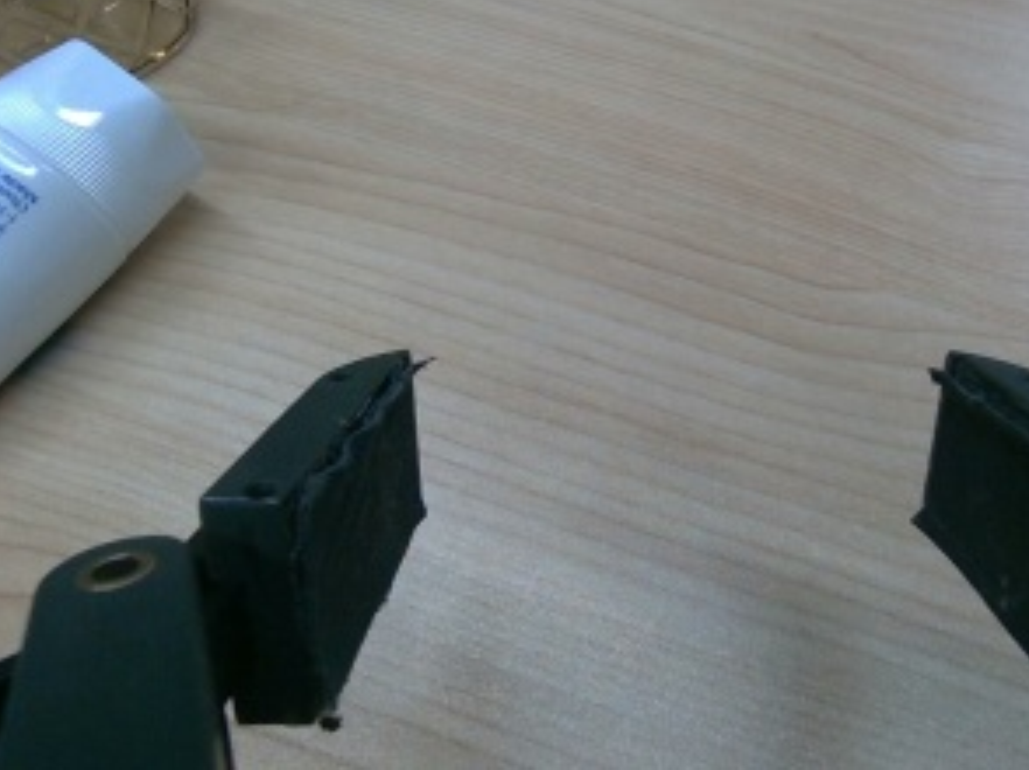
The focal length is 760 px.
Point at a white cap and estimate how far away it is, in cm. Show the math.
Position in the image: (64, 103)
Opposite edges: (58, 166), (132, 77)
Apparent size = sqrt((132 - 58)^2 + (166 - 77)^2) = 116 px
Actual size ≈ 2.3 cm
Depth = focal length * actual size / apparent size = 760 * 2.3 / 116 = 15.1 cm
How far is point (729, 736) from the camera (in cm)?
11.6
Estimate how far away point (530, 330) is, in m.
0.161
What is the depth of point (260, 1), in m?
0.232
